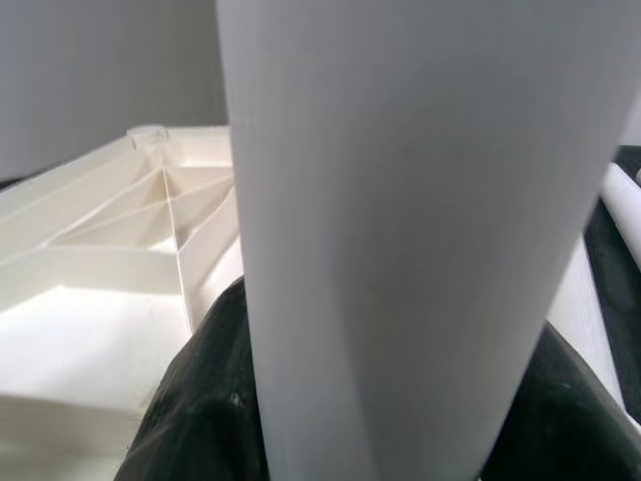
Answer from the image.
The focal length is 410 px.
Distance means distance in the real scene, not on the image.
How much is the distance from the spot at (345, 124) to the spot at (581, 384)?
5.0 cm.
How far off is the spot at (244, 320) from the spot at (498, 77)?
4.9 cm.
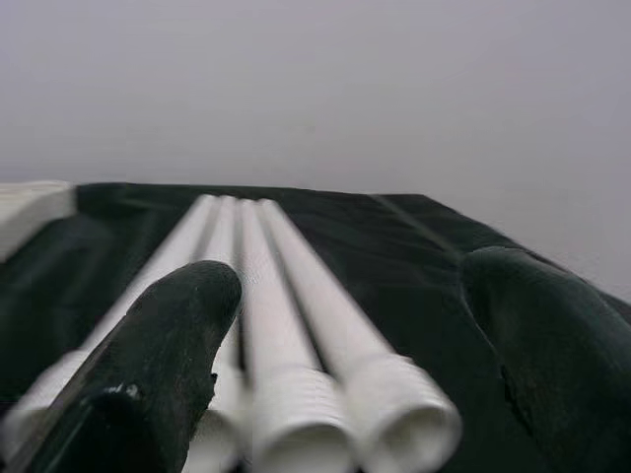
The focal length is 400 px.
How much is the distance from the tubes seen at (296, 326) to the spot at (574, 300)?
18.7 cm.
How far off is the spot at (230, 204) from the spot at (158, 315)?
46.0 cm.
